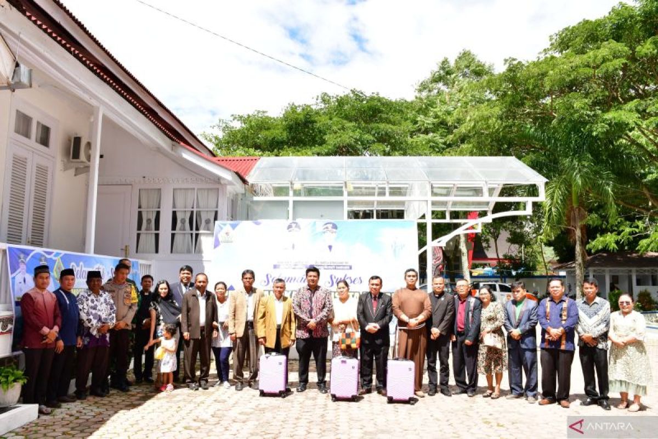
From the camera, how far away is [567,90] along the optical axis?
17281 mm

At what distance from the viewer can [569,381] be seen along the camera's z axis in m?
7.02

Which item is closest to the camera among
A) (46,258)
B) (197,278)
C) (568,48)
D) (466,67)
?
(46,258)

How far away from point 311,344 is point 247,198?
217 inches

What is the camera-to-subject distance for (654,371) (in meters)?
9.68

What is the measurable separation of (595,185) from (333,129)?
11.2 meters

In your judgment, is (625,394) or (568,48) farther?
(568,48)

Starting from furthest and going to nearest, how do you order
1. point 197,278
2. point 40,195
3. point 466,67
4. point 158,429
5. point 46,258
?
point 466,67, point 40,195, point 197,278, point 46,258, point 158,429

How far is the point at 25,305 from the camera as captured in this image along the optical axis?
5.82 metres

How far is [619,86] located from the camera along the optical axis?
54.8ft

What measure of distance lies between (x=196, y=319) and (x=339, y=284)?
219 centimetres

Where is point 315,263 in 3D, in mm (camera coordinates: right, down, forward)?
(-244, 802, 9336)

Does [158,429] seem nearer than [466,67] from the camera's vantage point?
Yes

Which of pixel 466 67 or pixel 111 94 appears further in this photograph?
pixel 466 67

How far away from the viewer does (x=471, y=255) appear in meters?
30.2

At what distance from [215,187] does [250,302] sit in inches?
161

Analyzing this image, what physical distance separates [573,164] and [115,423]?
50.2ft

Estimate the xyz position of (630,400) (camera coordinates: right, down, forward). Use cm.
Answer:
(432, 259, 738)

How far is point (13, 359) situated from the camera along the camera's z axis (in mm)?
5656

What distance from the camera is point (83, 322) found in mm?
6676

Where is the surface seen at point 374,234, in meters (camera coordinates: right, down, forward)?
(0.82, 0.27, 9.33)

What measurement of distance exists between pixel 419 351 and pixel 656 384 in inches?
160

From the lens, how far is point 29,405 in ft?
18.5
